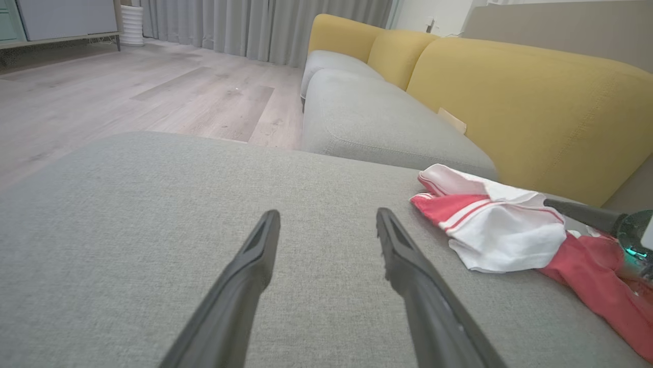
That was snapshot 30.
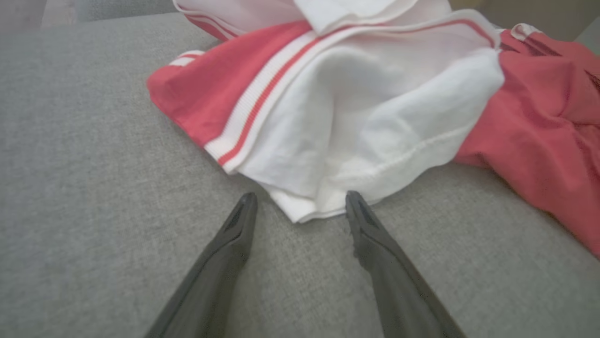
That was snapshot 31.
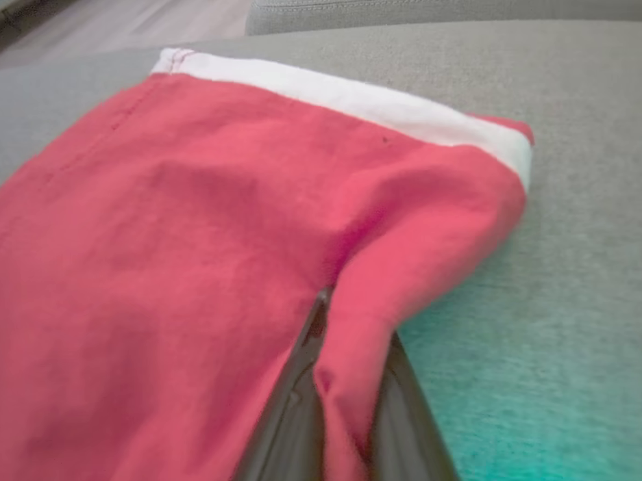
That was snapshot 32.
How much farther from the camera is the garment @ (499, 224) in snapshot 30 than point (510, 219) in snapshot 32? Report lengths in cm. 18.3 cm
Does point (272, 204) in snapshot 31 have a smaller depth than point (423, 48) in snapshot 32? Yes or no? yes
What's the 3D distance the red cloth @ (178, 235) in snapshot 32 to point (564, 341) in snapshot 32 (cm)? 11.4 cm
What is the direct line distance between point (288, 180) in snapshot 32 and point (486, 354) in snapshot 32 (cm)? 7.6 cm
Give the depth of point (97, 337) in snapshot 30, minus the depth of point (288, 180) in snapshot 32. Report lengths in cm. 4.3 cm
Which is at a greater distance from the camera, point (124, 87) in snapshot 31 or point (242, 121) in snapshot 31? point (124, 87) in snapshot 31
